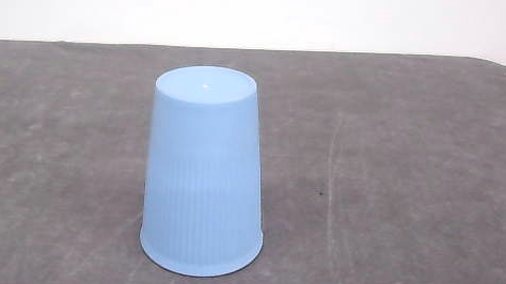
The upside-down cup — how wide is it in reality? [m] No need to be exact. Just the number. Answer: 0.07
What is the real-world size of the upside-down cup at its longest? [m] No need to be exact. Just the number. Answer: 0.13
